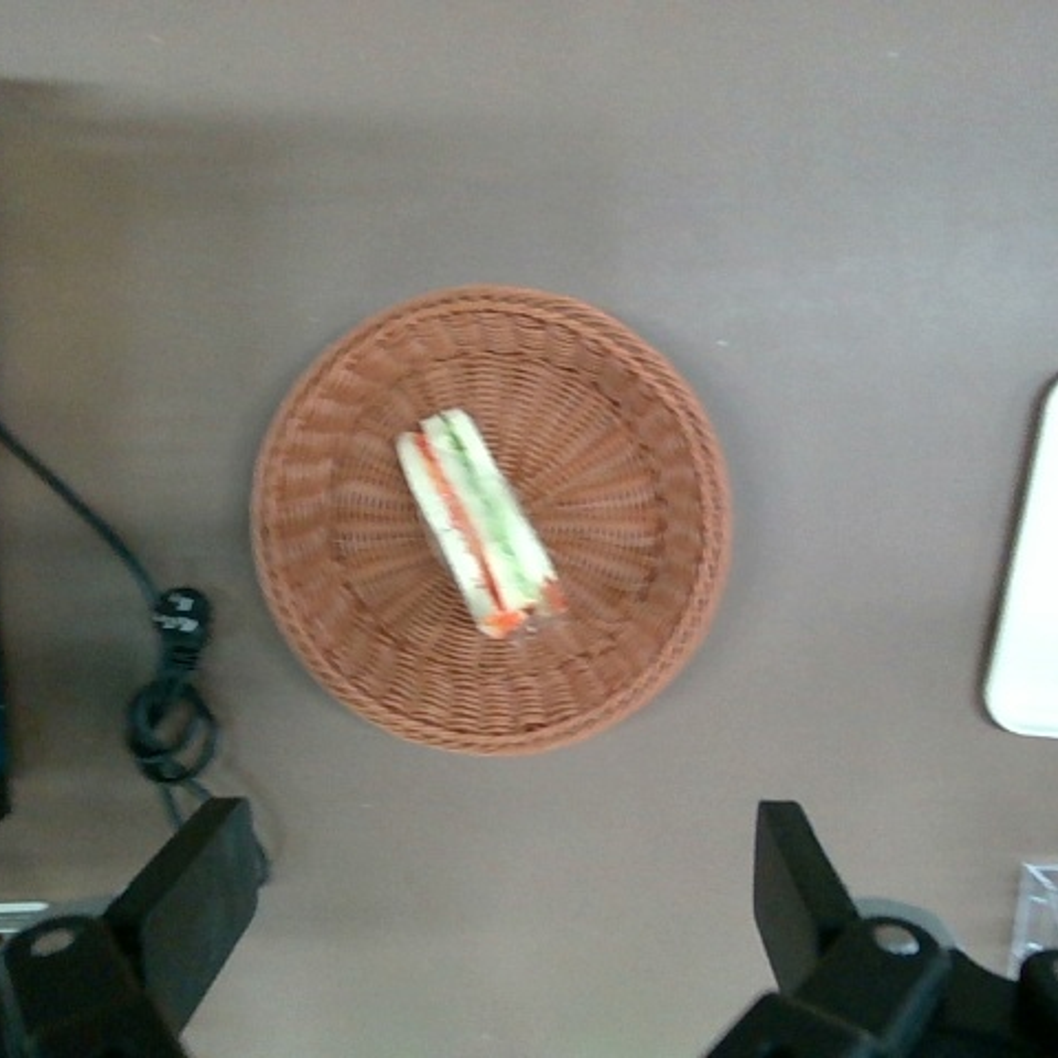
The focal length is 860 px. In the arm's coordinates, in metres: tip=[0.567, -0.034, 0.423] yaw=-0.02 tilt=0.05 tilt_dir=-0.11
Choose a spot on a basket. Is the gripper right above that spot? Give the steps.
Basket: pixel (600, 435)
Where the gripper would land: (522, 531)
Gap right in the picture ≈ 0.053 m
Gap up in the picture ≈ 0.051 m
Picture right, in the arm's axes = (cos(yaw), sin(yaw)) = (cos(-0.02), sin(-0.02)) = (1.000, -0.020)
Picture up, in the arm's axes = (-sin(yaw), cos(yaw)) = (0.020, 1.000)
Move = gap right · picture right + gap up · picture up = 0.053 · (1.000, -0.020) + 0.051 · (0.020, 1.000) = (0.054, 0.050) m
Goal = tip + move = (0.567, -0.034) + (0.054, 0.050) = (0.621, 0.016) m
Distance to move = √(0.054² + 0.050²) = 0.074 m
Lined up (within 0.02 m)? 0.074 ≥ 0.02, so no
